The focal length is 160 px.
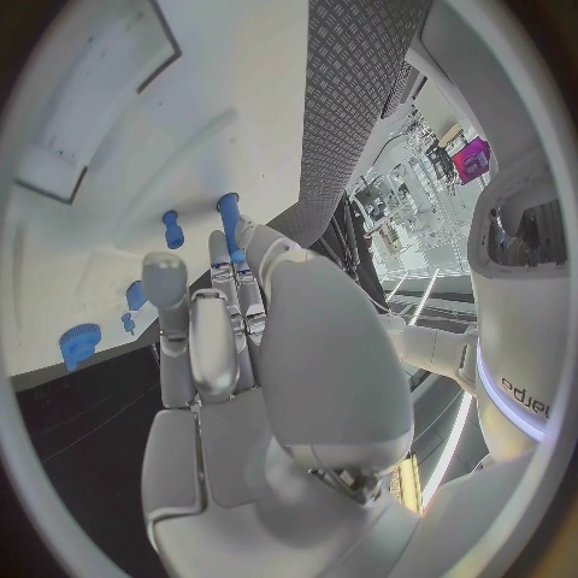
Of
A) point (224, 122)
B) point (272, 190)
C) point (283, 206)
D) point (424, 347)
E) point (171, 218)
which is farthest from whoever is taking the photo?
point (424, 347)

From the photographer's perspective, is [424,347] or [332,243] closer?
[424,347]

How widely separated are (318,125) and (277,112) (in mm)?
56

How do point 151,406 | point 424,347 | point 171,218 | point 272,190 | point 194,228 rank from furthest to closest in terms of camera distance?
1. point 151,406
2. point 424,347
3. point 272,190
4. point 194,228
5. point 171,218

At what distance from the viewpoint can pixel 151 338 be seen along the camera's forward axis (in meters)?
0.320

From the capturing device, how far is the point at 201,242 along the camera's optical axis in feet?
0.521

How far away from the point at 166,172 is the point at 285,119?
87 millimetres

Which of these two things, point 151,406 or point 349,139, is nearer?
point 349,139

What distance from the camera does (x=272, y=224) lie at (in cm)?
24.6

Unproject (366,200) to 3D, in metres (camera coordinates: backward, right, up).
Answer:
(-2.936, 1.728, 1.467)

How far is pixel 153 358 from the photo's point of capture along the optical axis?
0.706m

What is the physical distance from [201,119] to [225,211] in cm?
6.5

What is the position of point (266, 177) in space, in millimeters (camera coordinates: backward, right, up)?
(-142, -16, 85)

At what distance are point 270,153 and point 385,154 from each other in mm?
2682

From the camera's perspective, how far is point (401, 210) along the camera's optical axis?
8.902 ft

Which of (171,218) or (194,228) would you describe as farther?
(194,228)

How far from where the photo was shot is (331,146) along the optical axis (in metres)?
0.156

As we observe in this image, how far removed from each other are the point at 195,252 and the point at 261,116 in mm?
132

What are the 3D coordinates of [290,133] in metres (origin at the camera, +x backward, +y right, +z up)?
(-0.110, 0.006, 0.102)

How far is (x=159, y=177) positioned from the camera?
0.070 metres

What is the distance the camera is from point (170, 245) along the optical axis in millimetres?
93

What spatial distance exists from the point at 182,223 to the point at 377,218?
3.880 meters

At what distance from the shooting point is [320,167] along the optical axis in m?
0.188
